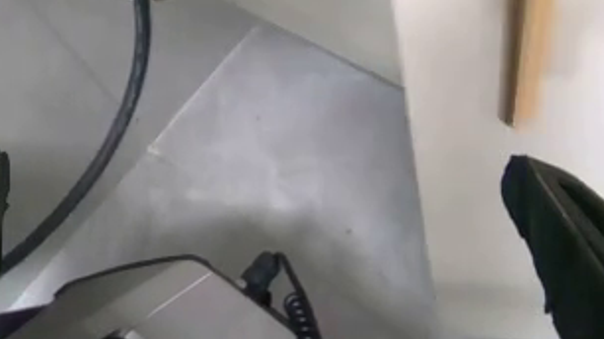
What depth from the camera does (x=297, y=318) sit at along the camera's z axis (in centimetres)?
85.1

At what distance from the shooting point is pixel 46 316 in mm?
834

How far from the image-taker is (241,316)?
84.4 cm

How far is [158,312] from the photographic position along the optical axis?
2.712 feet

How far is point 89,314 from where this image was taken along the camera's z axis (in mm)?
820

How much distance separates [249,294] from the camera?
866 mm
